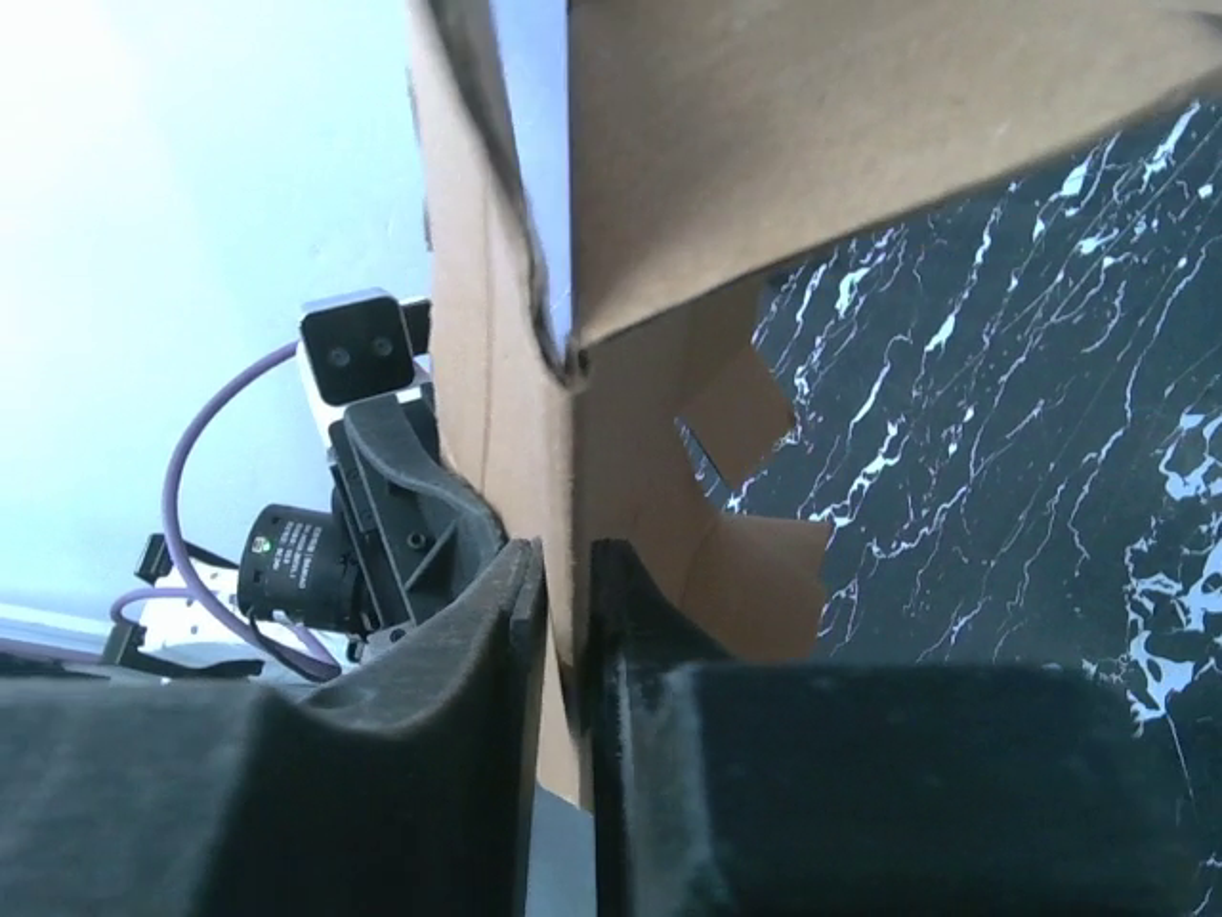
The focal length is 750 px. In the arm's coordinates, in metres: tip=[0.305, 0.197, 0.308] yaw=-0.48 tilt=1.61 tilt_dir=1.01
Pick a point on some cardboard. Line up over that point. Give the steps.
Cardboard: at (753, 132)
Spot straight below the gripper: right of the picture
Offset right in the picture ≈ 0.086 m, after correcting for the viewing angle (in raw pixels, the point is left of the landing spot)
Offset up in the picture ≈ -0.008 m
Picture right, in the arm's axes = (cos(yaw), sin(yaw)) = (cos(-0.48), sin(-0.48)) = (0.887, -0.462)
Picture up, in the arm's axes = (-sin(yaw), cos(yaw)) = (0.462, 0.887)
Move = offset right × picture right + offset up × picture up = 0.086 × (0.887, -0.462) + (-0.008) × (0.462, 0.887) = (0.073, -0.047) m
Target = tip + move = (0.305, 0.197) + (0.073, -0.047) = (0.378, 0.150) m
Length of the move = √(0.073² + (-0.047)²) = 0.087 m
Already lined up (within 0.02 m)? 0.087 ≥ 0.02, so no
